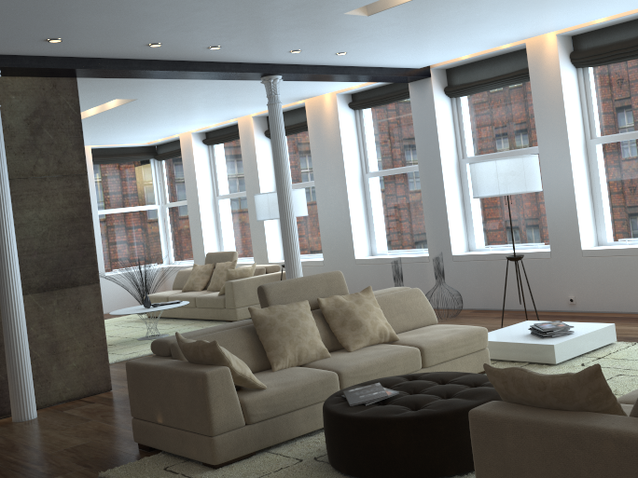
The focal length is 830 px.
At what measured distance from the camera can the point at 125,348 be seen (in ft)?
33.4

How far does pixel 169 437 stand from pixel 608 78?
6.06m

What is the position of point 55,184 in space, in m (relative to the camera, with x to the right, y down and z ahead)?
(-2.36, -0.49, 7.48)

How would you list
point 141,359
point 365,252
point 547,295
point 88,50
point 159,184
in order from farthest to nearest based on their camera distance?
point 159,184, point 365,252, point 547,295, point 88,50, point 141,359

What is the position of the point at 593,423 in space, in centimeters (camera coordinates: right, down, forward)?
(97, 65, 292)

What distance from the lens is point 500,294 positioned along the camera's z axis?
969cm

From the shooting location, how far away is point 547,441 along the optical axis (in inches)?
119

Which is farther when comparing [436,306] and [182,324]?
[182,324]

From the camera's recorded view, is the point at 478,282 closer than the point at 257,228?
Yes

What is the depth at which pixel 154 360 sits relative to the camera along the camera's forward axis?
5.50 metres

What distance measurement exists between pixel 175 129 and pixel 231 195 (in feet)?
5.03

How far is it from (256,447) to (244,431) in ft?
0.43

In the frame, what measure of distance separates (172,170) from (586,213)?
29.7 feet

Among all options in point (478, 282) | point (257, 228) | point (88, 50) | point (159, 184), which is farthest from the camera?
point (159, 184)

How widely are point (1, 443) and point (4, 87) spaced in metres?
3.00

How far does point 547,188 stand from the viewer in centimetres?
900

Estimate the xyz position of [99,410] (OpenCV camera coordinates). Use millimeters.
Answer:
(-1807, 1409, 6977)

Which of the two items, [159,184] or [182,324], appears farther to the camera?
[159,184]

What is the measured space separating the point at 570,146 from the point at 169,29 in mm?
4517

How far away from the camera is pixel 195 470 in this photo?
16.1ft

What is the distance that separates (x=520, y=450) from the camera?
10.3ft

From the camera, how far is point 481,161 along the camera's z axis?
26.6ft

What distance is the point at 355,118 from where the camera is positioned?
11.7 metres
